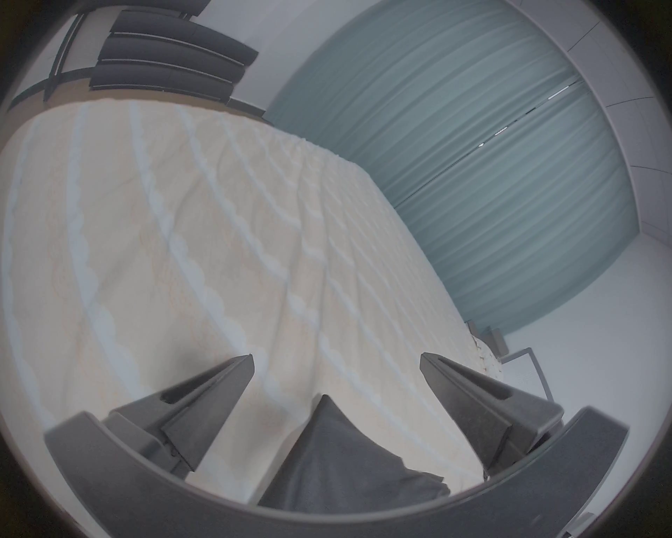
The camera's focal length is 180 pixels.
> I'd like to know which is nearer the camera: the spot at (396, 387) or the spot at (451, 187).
spot at (396, 387)
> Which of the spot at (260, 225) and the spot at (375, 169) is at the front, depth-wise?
spot at (260, 225)
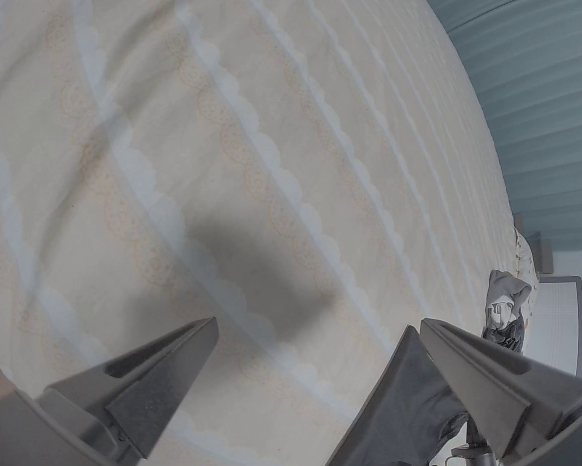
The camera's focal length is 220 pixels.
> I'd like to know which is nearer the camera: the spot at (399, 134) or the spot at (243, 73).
spot at (243, 73)
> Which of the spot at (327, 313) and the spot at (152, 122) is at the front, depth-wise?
spot at (152, 122)
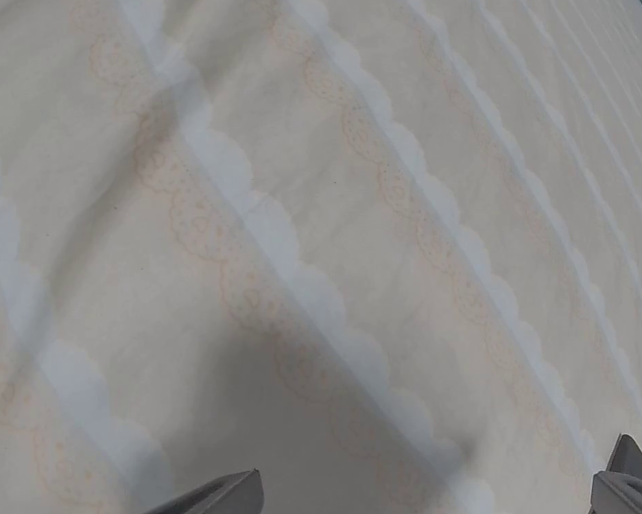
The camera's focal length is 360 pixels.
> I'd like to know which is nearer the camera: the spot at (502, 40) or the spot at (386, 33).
spot at (386, 33)
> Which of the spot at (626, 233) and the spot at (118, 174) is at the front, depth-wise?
spot at (118, 174)
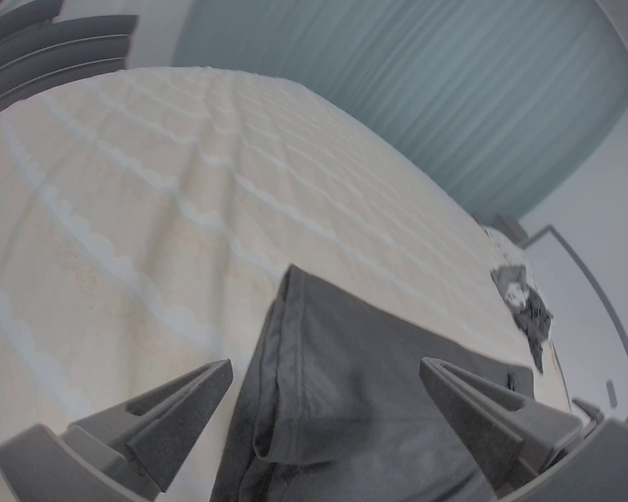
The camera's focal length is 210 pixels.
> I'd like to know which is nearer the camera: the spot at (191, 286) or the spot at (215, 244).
spot at (191, 286)
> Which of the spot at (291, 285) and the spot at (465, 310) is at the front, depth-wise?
spot at (291, 285)
